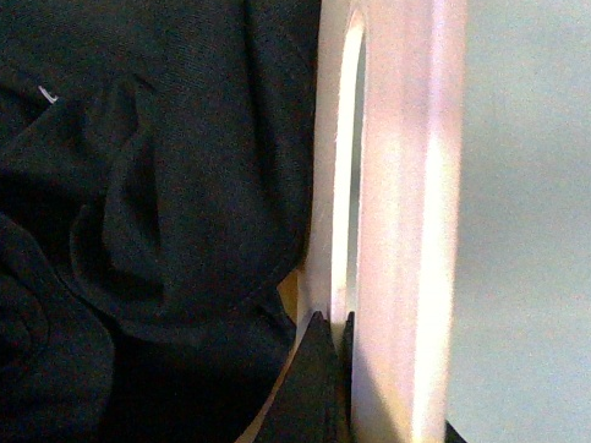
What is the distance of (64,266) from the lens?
19.8 cm

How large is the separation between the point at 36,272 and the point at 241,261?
0.116 meters

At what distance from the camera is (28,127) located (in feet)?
0.684

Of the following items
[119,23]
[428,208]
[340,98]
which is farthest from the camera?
[119,23]

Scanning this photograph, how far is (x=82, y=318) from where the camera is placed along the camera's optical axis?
202mm

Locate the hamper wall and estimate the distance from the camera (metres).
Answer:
(404, 162), 0.065 metres

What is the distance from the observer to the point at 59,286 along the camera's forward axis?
20.0cm

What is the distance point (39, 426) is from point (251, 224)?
0.496 feet

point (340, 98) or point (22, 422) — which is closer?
point (340, 98)

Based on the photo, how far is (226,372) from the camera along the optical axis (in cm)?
20.3

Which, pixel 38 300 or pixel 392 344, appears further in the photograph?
pixel 38 300

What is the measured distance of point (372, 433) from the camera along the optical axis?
2.78 inches

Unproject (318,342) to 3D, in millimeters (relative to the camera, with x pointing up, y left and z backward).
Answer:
(-20, -4, -81)

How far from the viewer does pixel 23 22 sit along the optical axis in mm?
186

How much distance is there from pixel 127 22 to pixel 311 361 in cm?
15.0

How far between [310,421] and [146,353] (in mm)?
157

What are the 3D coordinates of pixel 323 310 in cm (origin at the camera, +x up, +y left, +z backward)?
(-1.9, -0.6, -10.3)

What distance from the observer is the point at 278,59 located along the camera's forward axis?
5.32 inches
